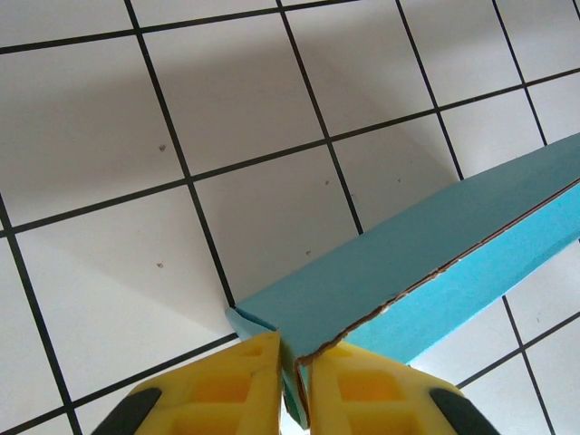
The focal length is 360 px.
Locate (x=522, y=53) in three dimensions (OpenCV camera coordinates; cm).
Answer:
(20.9, -14.9, 31.7)

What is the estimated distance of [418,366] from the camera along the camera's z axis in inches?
10.00

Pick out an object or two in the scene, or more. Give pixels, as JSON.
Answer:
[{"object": "paper box", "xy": [426, 263]}]

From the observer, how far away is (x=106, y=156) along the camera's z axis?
21.1cm

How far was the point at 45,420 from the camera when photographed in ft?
0.62

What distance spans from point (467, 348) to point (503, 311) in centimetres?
4.5

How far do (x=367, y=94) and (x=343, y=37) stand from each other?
46 mm

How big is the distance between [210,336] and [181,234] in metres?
0.06

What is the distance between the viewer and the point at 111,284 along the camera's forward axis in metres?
0.20

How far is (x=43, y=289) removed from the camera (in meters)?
0.20

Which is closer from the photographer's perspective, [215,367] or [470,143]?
[215,367]

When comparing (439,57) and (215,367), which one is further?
(439,57)

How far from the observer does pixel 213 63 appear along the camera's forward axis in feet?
0.77

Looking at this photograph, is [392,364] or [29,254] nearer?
[392,364]

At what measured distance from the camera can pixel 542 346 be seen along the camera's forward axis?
0.940 ft

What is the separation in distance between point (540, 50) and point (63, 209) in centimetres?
40.6

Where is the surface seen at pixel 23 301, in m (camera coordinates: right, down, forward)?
(-0.143, 0.044, 0.191)

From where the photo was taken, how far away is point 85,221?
0.20 meters
